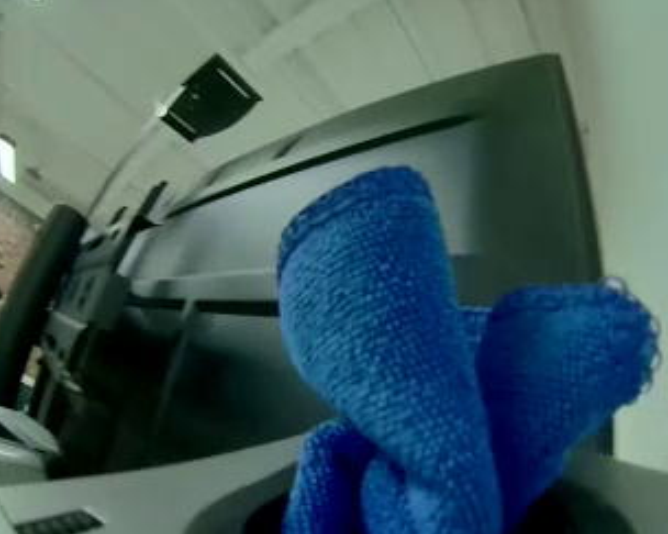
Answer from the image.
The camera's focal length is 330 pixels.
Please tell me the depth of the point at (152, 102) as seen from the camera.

219.6 cm

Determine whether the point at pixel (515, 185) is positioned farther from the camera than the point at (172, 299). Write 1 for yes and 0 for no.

0

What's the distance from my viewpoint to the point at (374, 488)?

6.5 cm

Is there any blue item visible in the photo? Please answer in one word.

Yes

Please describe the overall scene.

A bunched blue textured fabric stands in the foreground, in front of a large dark grey, panel-like structure seen from a low, tilted angle. Dark equipment is visible on the left, and a black, angular object hangs near the pale ceiling above.

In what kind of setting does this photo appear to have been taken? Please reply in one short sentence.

It appears to have been taken indoors, beneath a pale ceiling.

